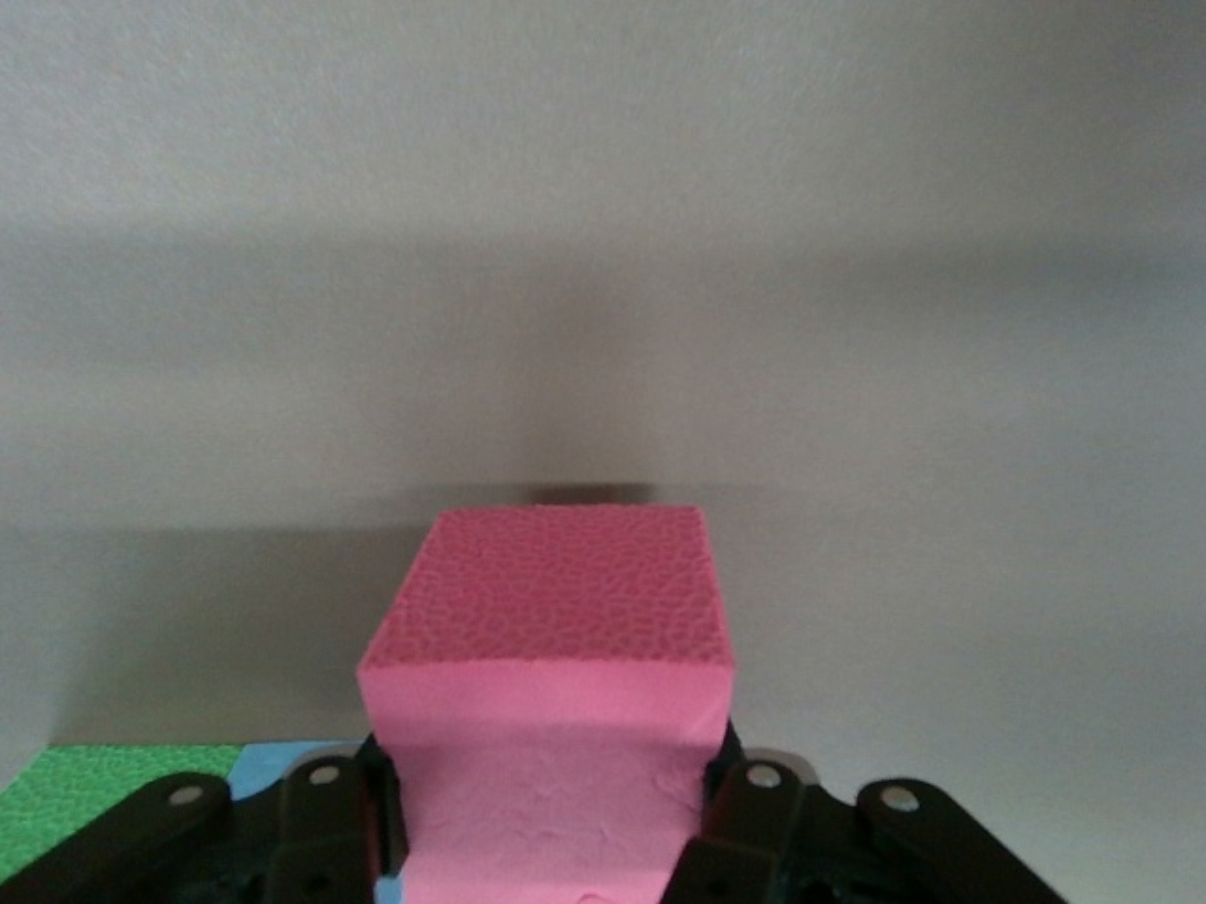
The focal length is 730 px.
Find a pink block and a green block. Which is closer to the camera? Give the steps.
Pink block: at (547, 667), depth: about 11.8 cm
Green block: at (68, 786), depth: about 20.3 cm
Depths: 11.8 < 20.3
Answer: pink block
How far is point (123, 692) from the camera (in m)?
0.210
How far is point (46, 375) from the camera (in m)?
0.175
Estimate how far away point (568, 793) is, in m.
0.124
